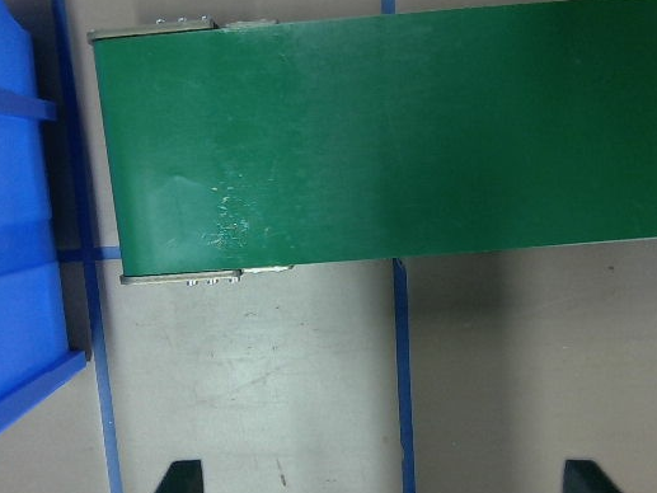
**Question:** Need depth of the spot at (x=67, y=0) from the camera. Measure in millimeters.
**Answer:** around 438 mm

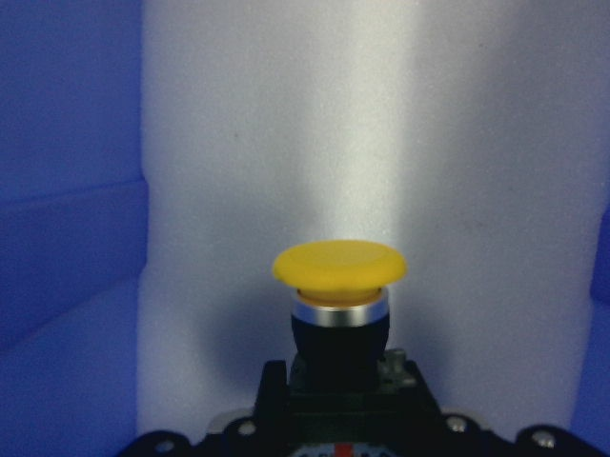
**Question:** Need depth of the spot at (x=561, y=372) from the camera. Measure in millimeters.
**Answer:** around 175 mm

